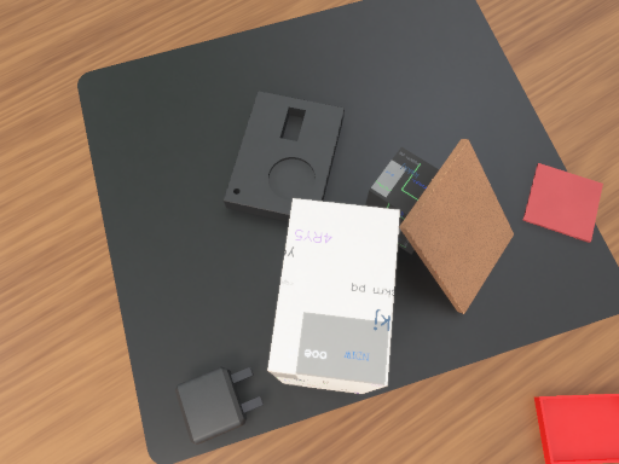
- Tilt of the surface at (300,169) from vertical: 89°
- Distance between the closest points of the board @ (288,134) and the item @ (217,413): 0.12 metres
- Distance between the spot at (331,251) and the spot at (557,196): 0.26 metres
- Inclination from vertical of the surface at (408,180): 90°
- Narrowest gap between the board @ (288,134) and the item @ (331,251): 0.03 metres
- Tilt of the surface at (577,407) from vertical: 90°
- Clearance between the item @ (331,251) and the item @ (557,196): 0.14 metres
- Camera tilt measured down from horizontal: 71°
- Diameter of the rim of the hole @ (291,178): 0.04 metres
